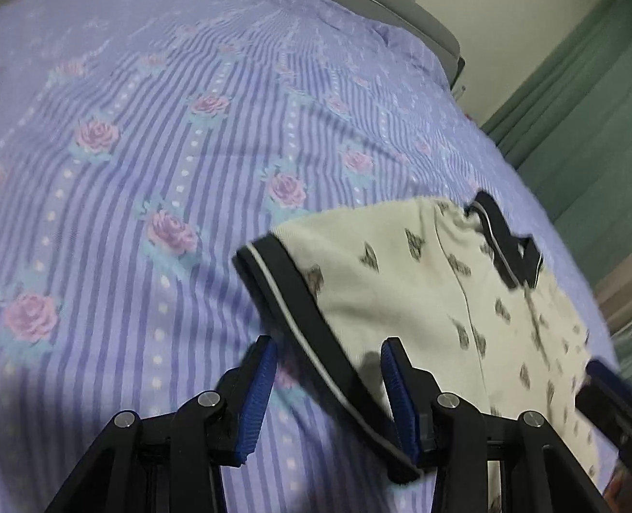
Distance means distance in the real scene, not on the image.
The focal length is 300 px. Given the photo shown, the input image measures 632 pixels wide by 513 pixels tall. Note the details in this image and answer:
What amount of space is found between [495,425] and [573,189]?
1882 mm

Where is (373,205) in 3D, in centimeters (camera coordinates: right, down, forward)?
(3.4, -3.0, 17.1)

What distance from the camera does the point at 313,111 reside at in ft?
0.597

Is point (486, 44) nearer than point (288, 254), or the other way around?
point (288, 254)

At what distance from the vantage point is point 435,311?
0.147 m

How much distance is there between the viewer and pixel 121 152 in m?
0.104

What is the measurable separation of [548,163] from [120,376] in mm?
2100

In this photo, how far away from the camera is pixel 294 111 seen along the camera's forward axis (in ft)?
0.569

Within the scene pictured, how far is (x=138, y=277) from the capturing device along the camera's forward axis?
8.6cm

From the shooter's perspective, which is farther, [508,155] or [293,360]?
[508,155]

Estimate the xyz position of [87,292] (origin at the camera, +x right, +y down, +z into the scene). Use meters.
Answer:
(-0.074, 0.011, 0.074)

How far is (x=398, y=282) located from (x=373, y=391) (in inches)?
2.49

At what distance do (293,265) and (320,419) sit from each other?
59 millimetres

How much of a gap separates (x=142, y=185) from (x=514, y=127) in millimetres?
2333

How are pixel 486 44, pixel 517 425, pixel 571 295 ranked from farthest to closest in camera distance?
pixel 486 44 > pixel 571 295 > pixel 517 425

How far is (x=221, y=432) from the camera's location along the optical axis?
0.209 ft

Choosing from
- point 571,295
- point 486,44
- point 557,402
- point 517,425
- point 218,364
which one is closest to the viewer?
point 517,425

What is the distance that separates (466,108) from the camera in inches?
75.54

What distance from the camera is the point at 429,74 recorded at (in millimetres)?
1028

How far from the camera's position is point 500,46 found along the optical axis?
1.434 m

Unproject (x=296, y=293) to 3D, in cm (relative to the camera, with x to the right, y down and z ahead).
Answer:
(-0.7, 1.4, 11.1)

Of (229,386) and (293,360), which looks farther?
(293,360)

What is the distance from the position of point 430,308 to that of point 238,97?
0.542ft
